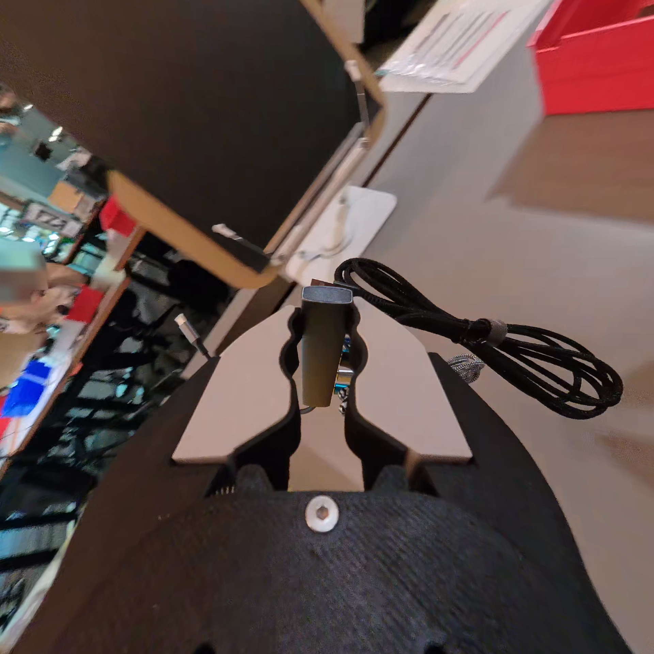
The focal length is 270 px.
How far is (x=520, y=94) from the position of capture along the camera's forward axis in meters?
0.42

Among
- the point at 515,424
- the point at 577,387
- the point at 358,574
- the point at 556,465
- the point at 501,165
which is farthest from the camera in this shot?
the point at 501,165

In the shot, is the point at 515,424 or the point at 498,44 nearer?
the point at 515,424

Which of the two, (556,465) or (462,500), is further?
(556,465)

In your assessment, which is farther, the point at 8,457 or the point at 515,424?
the point at 8,457

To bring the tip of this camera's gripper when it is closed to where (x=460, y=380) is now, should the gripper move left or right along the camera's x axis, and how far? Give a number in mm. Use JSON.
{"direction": "right", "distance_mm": 42}

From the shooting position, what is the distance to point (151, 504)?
0.180ft

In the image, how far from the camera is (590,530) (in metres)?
0.23

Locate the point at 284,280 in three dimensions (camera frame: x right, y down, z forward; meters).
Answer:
(-0.095, -0.103, 0.608)

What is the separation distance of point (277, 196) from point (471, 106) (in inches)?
15.03

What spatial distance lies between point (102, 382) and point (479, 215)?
10.618ft

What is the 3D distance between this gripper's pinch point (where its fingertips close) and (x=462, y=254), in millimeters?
322

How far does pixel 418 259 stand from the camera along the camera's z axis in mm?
425

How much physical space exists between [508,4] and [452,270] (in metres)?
0.54

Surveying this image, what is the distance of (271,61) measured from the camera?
33.1cm

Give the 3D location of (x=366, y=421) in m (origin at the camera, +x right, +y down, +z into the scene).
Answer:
(0.010, 0.024, 0.071)

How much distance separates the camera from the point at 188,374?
0.70 metres

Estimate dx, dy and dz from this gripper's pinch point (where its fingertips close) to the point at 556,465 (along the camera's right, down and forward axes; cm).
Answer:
(21.7, 13.9, 11.3)

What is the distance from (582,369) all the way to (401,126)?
1.905 feet

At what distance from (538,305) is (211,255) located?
41.7cm

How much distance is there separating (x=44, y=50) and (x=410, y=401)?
512 mm

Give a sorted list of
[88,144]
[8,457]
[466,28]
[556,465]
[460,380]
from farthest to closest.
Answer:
[8,457]
[466,28]
[88,144]
[556,465]
[460,380]

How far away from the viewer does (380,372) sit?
0.284 feet

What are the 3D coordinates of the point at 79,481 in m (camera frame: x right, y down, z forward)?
(-1.992, 1.241, 2.208)

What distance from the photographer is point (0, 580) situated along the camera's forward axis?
2.85 m

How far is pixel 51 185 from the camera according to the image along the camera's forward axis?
4.44m

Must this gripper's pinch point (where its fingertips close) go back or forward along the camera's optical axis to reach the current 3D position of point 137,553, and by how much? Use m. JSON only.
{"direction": "back", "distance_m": 0.099}
